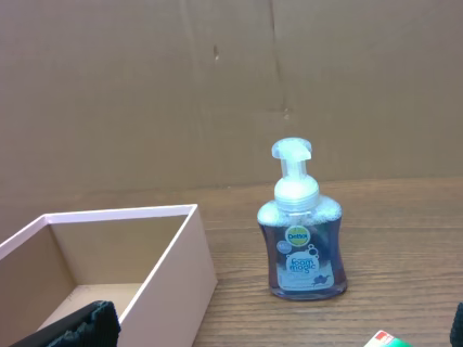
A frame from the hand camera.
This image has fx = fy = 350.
<question>Which way to the pump bottle at <304, 244> from the tool tip, left or right?</question>
<answer>right</answer>
